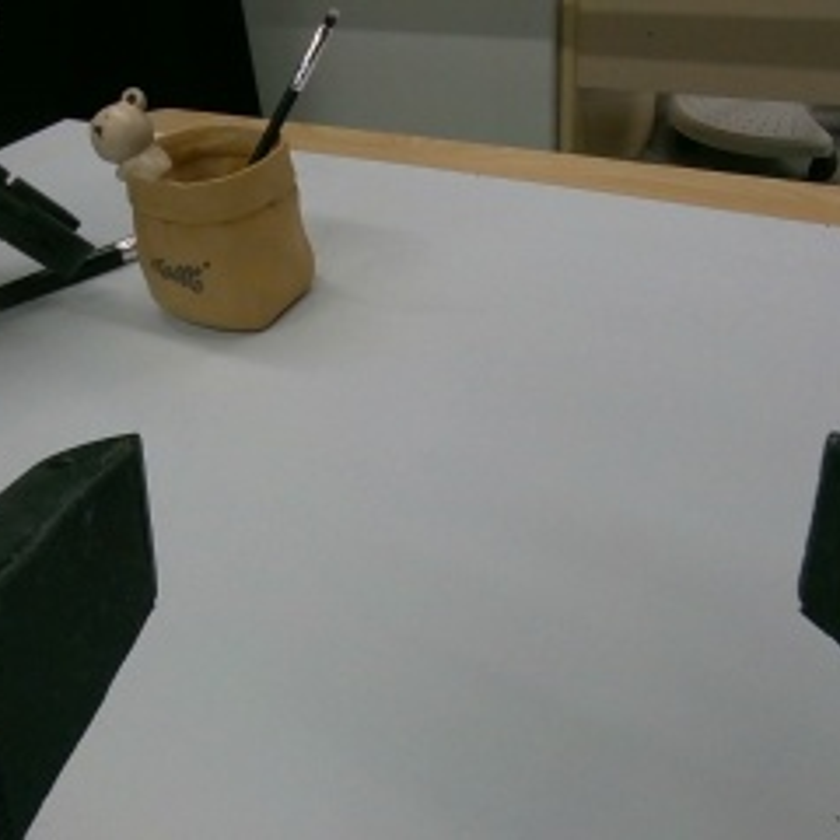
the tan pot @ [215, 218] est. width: 77 mm
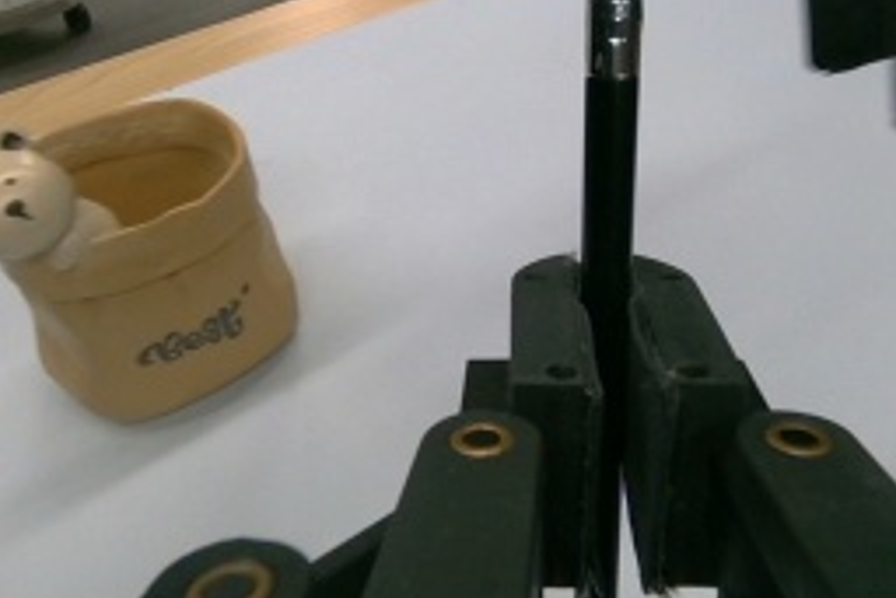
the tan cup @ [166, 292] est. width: 87 mm
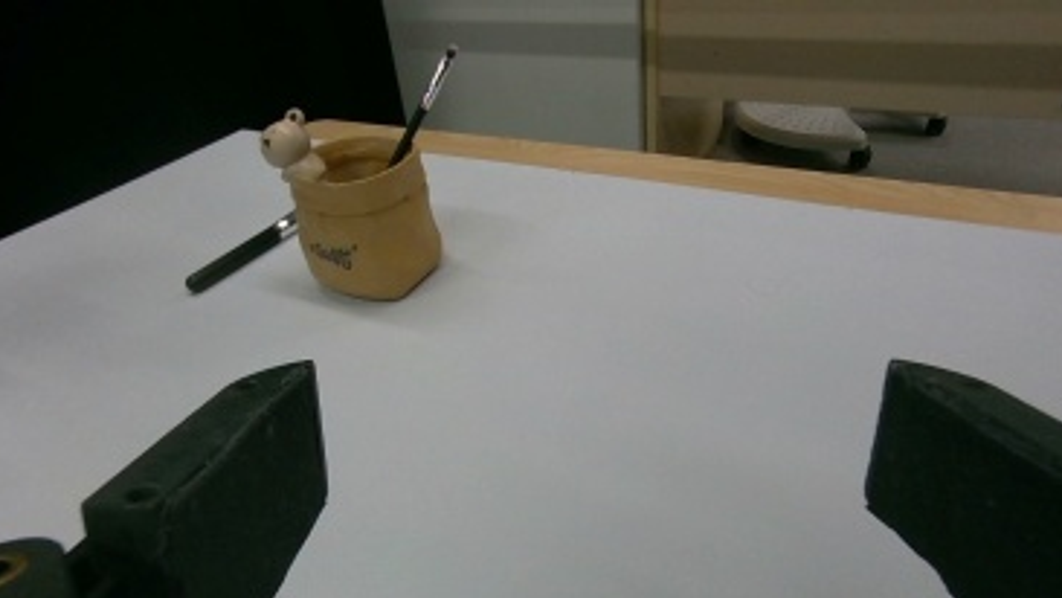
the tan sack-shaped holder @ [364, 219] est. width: 77 mm
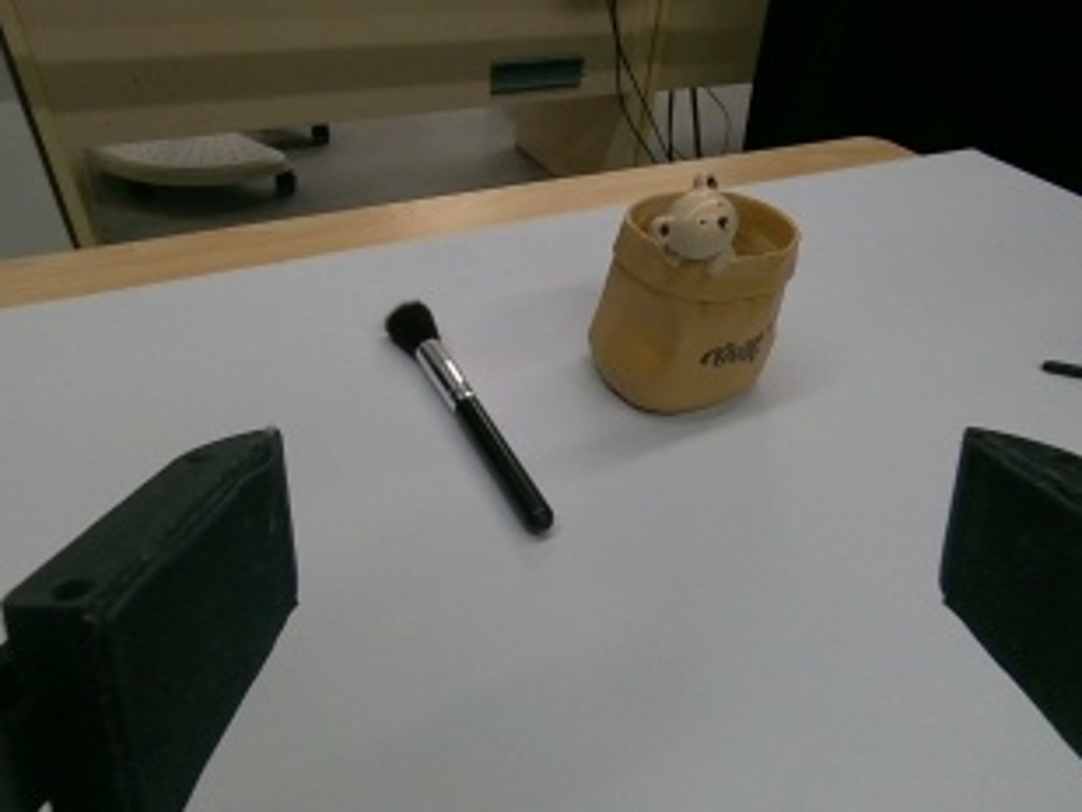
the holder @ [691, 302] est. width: 78 mm
